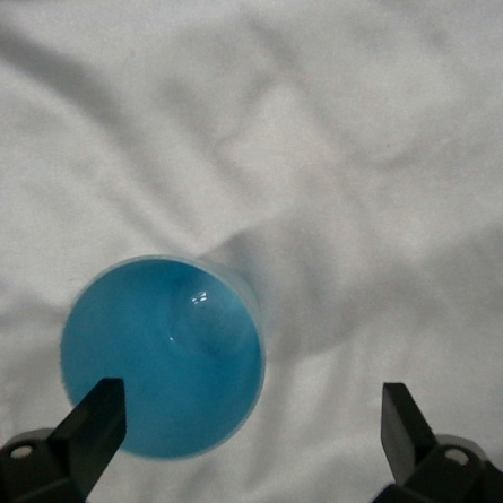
[request] Horizontally in the photo, is the path from the cloth at <397, 141> to the blue cup to the right or to the left? Answer in JSON.
[reply] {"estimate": "left"}
[request] To reach the cloth at <397, 141>, which vertical direction in the picture must the blue cup travel? Answer in JSON.
[reply] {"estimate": "up"}
[request] Determine whether a 6.3cm forward translation of the gripper moves the fingertips beyond the point level with the cloth at <397, 141>. Answer in JSON.
[reply] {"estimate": false}
